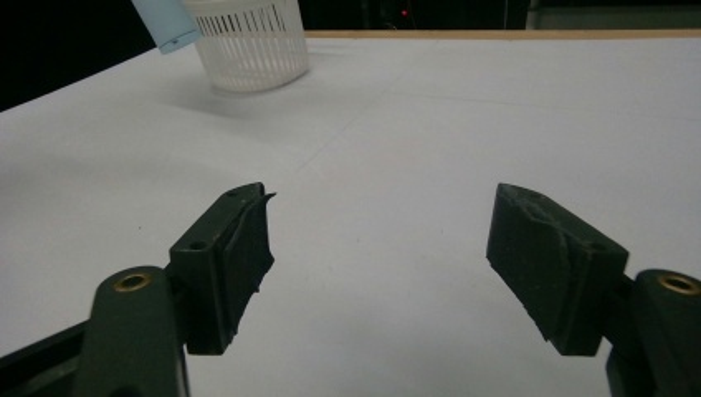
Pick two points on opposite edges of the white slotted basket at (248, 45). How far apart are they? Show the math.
Actual size ≈ 11.9 cm
Edge pixels: (195, 46), (306, 46)
Size in the image = 306 - 195 = 111 px
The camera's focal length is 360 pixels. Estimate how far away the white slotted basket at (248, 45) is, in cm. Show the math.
Depth = focal length * actual size / size in the image = 360 * 11.9 / 111 = 38.6 cm
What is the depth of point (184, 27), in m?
0.229
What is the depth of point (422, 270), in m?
0.177
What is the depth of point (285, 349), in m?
0.156
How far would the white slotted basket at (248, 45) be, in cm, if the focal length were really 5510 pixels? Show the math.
Depth = focal length * actual size / size in the image = 5510 * 11.9 / 111 = 590.7 cm
